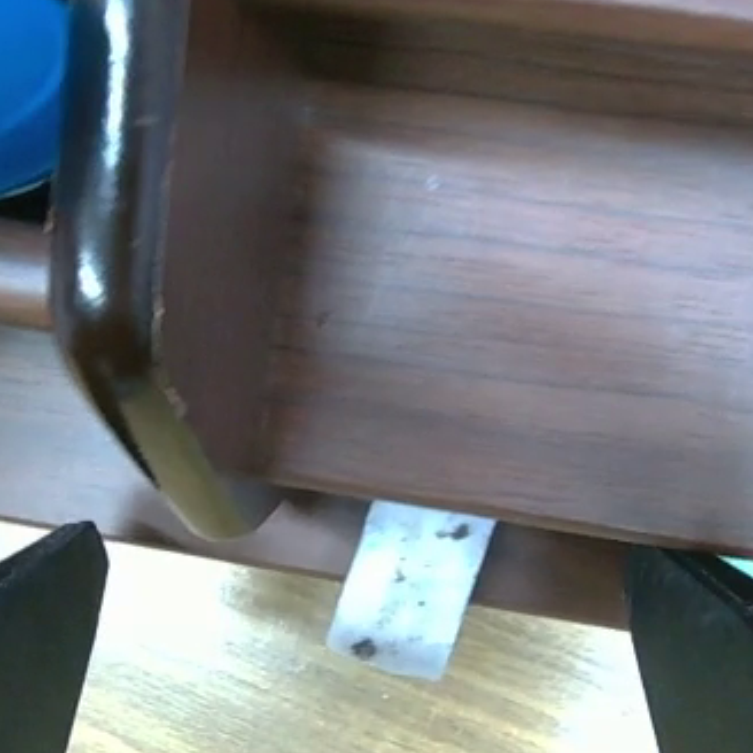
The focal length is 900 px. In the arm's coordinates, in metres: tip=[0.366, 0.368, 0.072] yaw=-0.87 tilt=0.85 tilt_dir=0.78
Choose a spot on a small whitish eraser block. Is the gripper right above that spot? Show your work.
Small whitish eraser block: at (418, 559)
Going straight down, the gripper lands at: (359, 546)
Gap right in the image ≈ 0.011 m
Gap up in the image ≈ -0.001 m
Image right, in the arm's axes = (cos(yaw), sin(yaw)) = (cos(-0.87), sin(-0.87)) = (0.645, -0.764)
Image up, in the arm's axes = (-sin(yaw), cos(yaw)) = (0.764, 0.645)
Move = gap right × image right + gap up × image up = 0.011 × (0.645, -0.764) + (-0.001) × (0.764, 0.645) = (0.006, -0.009) m
Goal = tip + move = (0.366, 0.368) + (0.006, -0.009) = (0.372, 0.359) m
Distance to move = √(0.006² + (-0.009)²) = 0.011 m
Lined up (within 0.02 m)? 0.011 < 0.02, so yes
